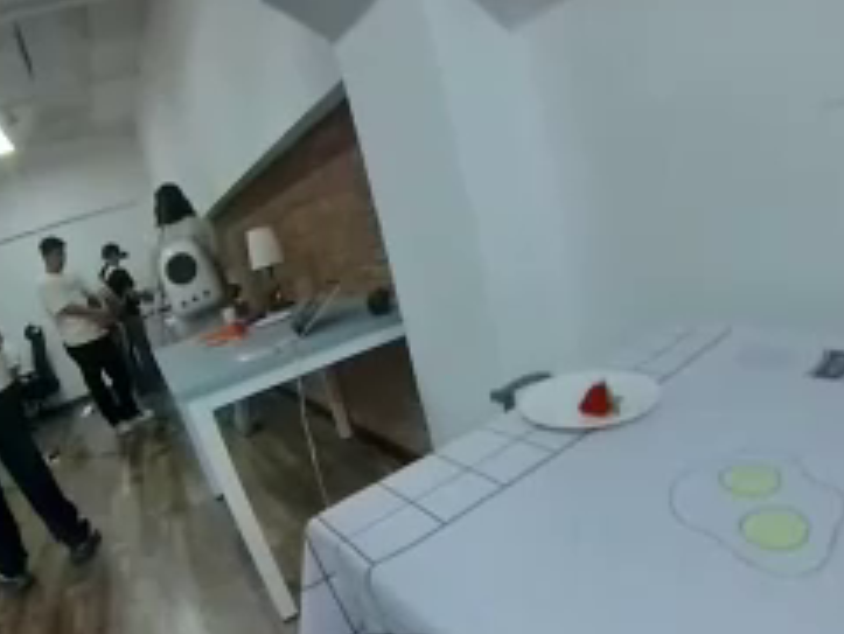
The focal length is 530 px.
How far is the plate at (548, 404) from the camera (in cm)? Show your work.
Real size: about 15.5 cm
Edges: (516, 399), (656, 399)
Size in pixels = 656 - 516 = 140 px
Depth = focal length * real size / size in pixels = 530 * 15.5 / 140 = 58.7 cm
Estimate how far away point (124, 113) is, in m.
4.949
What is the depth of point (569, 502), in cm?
41.4
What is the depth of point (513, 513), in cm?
42.1
